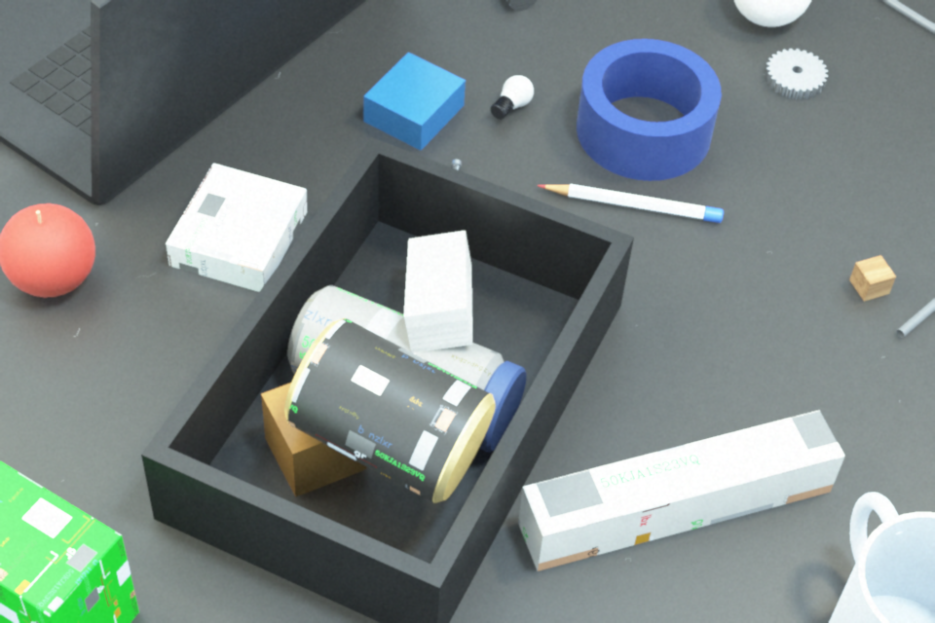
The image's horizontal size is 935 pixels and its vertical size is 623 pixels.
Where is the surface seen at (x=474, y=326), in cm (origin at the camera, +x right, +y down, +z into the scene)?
(0.5, 1.1, 116.4)

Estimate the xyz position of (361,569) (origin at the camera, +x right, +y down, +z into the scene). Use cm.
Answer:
(-6.2, 15.2, 98.1)

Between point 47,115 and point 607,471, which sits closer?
point 607,471

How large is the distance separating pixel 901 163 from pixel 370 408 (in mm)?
528

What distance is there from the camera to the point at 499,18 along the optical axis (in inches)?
53.84

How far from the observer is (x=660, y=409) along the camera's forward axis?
113.1 cm

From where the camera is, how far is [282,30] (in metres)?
1.277

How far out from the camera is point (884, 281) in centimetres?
118.7

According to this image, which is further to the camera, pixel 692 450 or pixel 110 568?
pixel 692 450

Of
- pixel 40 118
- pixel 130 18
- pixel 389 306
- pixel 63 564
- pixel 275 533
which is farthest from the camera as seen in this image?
pixel 40 118

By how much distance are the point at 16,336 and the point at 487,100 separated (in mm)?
408

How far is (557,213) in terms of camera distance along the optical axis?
1.136 meters

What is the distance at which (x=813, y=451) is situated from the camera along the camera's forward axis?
3.481ft

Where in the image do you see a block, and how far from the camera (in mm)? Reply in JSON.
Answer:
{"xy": [414, 100], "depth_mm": 1264}

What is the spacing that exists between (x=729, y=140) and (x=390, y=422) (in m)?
0.450

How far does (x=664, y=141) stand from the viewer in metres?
1.229

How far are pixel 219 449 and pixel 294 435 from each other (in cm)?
7.4

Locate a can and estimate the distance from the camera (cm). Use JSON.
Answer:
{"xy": [389, 409], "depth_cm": 97.5}

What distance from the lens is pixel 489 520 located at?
102.0 centimetres
